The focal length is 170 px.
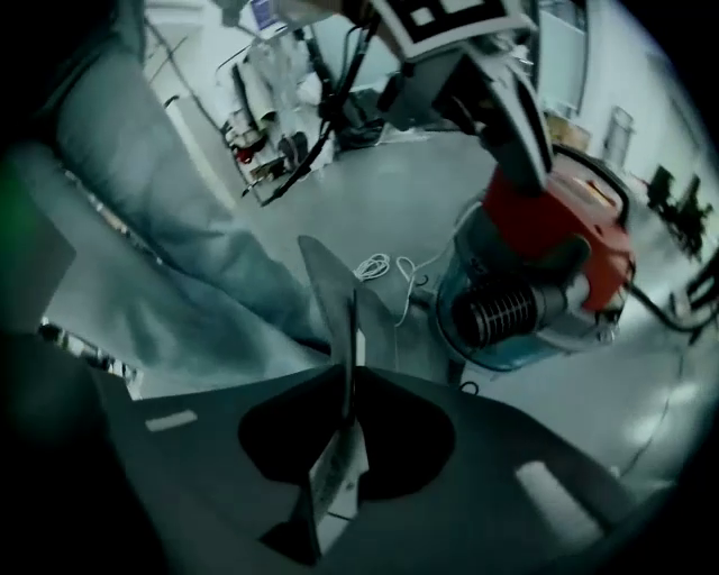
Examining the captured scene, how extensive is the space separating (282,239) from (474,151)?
1862 millimetres

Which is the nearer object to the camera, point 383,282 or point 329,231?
point 383,282

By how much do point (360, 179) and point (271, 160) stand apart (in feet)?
5.266

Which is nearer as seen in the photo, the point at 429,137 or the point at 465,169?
the point at 465,169

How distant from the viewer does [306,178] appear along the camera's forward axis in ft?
4.976

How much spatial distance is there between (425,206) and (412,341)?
2.339 feet

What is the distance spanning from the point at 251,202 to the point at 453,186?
75.09 inches

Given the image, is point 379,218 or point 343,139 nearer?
point 379,218

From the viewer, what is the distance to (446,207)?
0.785 meters

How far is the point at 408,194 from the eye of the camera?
0.920 metres

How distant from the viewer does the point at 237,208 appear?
1.637 m

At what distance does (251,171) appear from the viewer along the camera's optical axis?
75.45 inches

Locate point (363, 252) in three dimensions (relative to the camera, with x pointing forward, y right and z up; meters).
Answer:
(0.736, 0.030, 0.128)

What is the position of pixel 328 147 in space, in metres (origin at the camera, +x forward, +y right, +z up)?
(1.522, -0.298, 1.431)

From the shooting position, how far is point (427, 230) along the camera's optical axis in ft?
2.356

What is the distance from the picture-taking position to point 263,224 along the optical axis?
46.88 inches

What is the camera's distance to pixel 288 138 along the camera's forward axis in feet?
4.319
